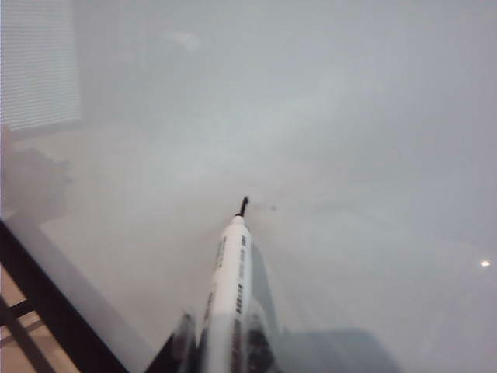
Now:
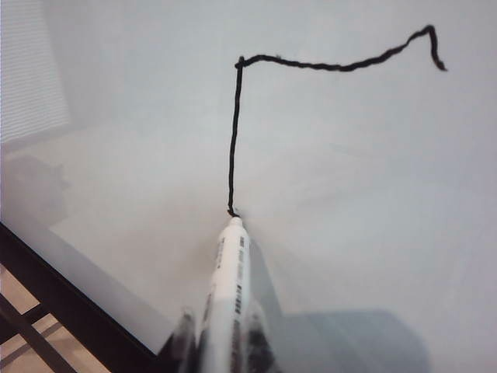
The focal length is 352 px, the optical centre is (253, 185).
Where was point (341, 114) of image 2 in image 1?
[318, 269]
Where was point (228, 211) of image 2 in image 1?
hidden
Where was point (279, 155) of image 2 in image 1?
[270, 277]
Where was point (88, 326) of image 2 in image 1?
[80, 349]
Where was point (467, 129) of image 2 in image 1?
[402, 313]
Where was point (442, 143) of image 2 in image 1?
[385, 315]
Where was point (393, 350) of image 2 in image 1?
out of view
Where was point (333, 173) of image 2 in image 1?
[308, 305]
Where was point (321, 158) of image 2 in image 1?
[301, 292]
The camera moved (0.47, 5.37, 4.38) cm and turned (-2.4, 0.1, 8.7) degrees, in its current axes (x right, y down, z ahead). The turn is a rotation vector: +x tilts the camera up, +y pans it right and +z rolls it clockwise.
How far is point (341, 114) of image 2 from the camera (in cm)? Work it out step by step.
In image 1: (318, 269)
Lens distortion: small
Corrected for the turn = (318, 269) rotated by (2.4, -0.1, -8.7) degrees = (328, 243)
Disparity in y = 243 - 114 = 129 px
Pixels from centre = 243 - 185 = 58 px
Depth = (focal length * move down - pixels from centre * move ahead) / disparity = (352 * 5.37 - 58 * 4.38) / 129 = (1890.24 - 254.04) / 129 = 1636.2 / 129 = 12.7 cm
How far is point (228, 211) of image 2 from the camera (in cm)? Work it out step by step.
In image 1: hidden, so can't triangulate
Depth by eye ~ 18.8 cm
